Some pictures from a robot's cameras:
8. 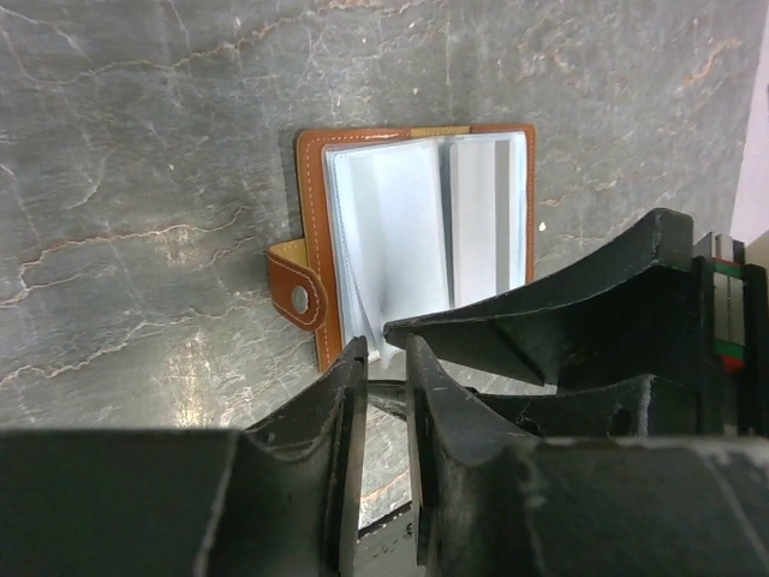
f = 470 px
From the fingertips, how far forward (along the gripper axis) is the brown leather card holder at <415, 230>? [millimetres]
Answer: 81 millimeters in the pointing direction.
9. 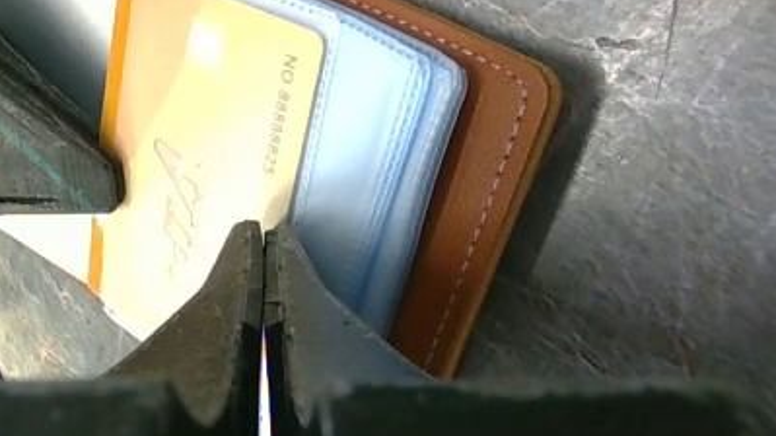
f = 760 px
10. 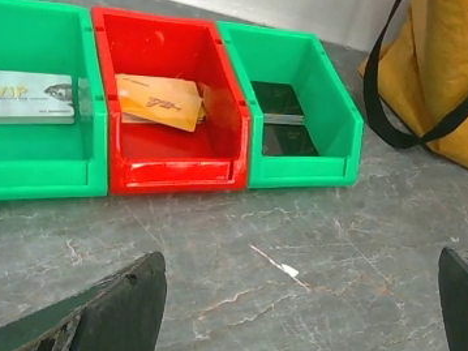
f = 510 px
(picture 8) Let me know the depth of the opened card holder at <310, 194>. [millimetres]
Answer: About 183 millimeters from the camera.
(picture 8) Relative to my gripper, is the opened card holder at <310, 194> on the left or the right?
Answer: Left.
